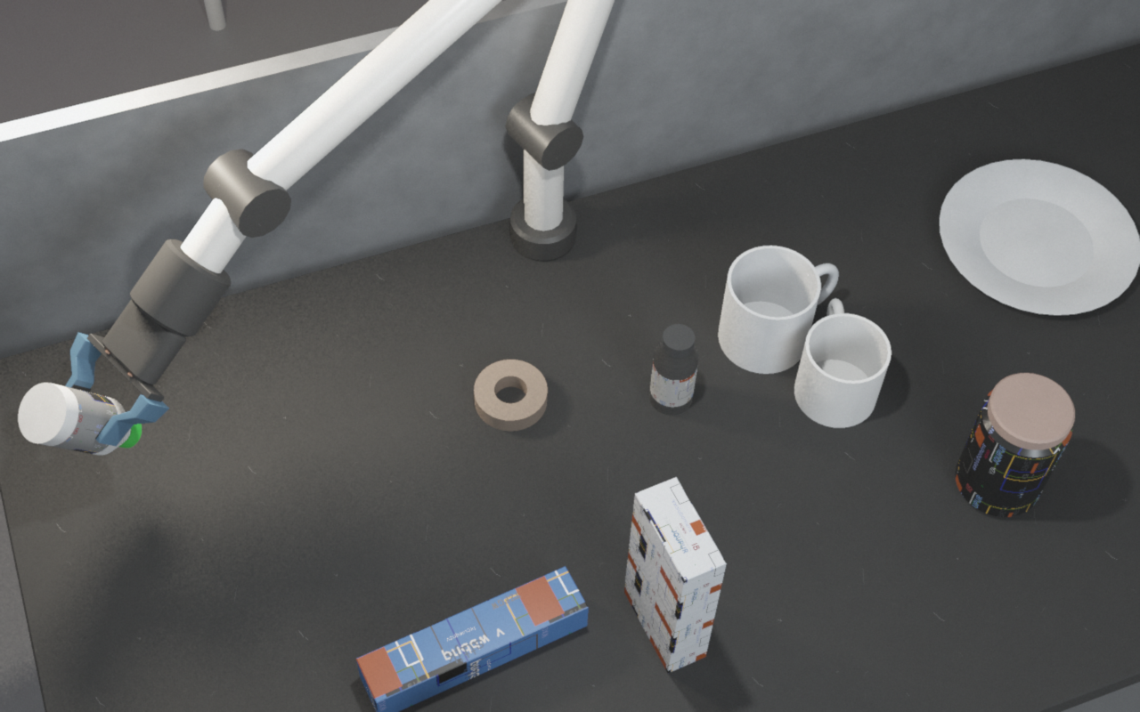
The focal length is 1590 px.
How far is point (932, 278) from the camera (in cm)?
165.4
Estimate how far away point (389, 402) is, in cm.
155.2
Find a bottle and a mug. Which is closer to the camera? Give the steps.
Bottle: pixel (70, 419), depth ≈ 132.9 cm
Mug: pixel (770, 295), depth ≈ 161.6 cm
Compare the depths: 132.9 < 161.6
Answer: bottle
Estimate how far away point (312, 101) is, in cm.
147.0
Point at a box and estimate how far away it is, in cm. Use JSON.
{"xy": [672, 574], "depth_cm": 127.3}
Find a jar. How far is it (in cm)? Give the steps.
Pixel: (1015, 444)
Edge pixels: (974, 424), (1055, 465)
Size in the image = √((1055 - 974)² + (465 - 424)²) = 91 px
Real size ≈ 7.9 cm
Depth = focal length · real size / size in the image = 1590 · 7.9 / 91 = 138.0 cm
